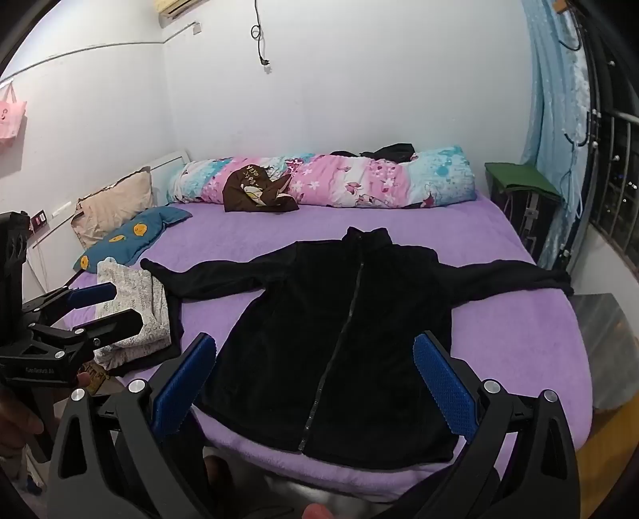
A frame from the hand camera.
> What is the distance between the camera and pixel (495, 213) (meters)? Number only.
0.846
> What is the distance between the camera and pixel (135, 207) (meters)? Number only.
1.222
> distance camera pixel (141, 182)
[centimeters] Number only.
125.3
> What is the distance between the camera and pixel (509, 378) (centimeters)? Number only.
34.6
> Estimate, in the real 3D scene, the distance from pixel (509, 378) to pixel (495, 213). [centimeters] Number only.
78.6
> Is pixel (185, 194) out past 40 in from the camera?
Yes.
